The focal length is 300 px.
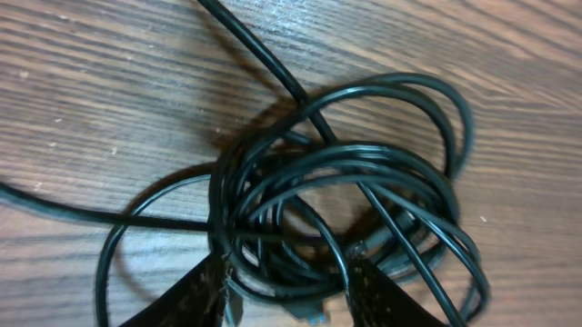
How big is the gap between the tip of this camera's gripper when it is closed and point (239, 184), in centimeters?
4.4

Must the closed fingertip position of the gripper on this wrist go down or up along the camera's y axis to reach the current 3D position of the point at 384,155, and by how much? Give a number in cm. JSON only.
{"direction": "up", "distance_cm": 3.7}

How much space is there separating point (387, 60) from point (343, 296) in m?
0.129

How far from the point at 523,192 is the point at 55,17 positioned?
23.9 cm

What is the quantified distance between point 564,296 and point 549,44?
7.12 inches

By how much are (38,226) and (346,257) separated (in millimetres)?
138

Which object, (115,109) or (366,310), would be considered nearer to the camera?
(366,310)

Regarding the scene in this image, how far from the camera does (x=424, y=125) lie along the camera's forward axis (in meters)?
0.144

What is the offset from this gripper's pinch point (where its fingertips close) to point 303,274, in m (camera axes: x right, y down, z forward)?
(0.006, 0.020, 0.047)

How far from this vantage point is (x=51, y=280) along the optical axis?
13.2 cm

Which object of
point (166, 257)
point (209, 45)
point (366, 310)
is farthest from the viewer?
point (166, 257)

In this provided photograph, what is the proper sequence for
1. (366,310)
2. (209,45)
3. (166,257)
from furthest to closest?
(166,257), (209,45), (366,310)

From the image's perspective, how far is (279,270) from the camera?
140mm

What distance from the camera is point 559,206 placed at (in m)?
0.181

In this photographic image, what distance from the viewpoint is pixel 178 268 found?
0.469 feet

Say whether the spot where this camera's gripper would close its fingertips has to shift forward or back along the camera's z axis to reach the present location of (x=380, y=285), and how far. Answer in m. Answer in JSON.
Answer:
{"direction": "back", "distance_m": 0.025}

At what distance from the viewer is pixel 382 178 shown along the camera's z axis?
0.400ft

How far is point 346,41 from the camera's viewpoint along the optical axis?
0.125 meters

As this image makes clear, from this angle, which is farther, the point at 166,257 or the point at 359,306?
the point at 166,257

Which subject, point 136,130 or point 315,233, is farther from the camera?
point 315,233

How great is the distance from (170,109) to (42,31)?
1.92 inches

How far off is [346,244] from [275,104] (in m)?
0.079

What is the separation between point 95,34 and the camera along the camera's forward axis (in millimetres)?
106

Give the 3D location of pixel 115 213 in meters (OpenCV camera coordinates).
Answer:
(-0.077, 0.022, 0.128)

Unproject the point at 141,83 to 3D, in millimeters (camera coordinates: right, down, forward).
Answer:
(-59, -31, 114)

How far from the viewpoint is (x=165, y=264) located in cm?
14.1

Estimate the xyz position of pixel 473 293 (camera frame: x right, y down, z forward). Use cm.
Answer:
(11.1, 8.0, 18.0)
